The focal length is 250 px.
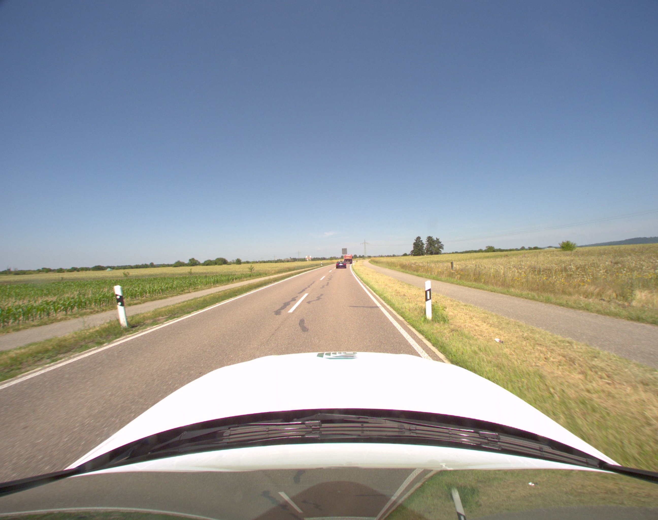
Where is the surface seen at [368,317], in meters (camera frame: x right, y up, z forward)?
(0.94, -1.54, 6.55)

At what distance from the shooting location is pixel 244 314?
7060 millimetres

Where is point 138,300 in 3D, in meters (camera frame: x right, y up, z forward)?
(-10.68, -2.26, 13.47)

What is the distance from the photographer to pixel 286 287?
13.9m

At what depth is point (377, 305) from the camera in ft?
26.4

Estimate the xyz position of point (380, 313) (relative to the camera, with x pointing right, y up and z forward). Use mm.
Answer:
(1318, -1534, 6930)

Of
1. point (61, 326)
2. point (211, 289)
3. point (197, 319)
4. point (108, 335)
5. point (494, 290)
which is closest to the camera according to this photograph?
point (108, 335)

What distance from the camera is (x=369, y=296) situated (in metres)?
10.2

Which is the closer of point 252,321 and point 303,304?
point 252,321

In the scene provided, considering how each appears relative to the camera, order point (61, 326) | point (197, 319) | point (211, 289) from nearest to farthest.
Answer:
point (197, 319)
point (61, 326)
point (211, 289)

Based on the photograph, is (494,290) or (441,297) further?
(494,290)

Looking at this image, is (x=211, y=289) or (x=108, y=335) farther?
(x=211, y=289)

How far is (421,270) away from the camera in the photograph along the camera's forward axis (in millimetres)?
27322

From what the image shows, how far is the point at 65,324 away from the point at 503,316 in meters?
14.4

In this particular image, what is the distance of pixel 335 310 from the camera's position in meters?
7.45

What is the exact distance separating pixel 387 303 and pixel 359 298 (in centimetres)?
140

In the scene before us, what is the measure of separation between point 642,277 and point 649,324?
4.87m

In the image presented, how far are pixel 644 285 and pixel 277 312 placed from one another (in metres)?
13.6

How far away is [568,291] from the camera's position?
984cm

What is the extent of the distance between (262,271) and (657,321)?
41105 millimetres

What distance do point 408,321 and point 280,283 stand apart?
1194 centimetres

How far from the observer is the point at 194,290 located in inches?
712

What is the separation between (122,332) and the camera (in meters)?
5.49
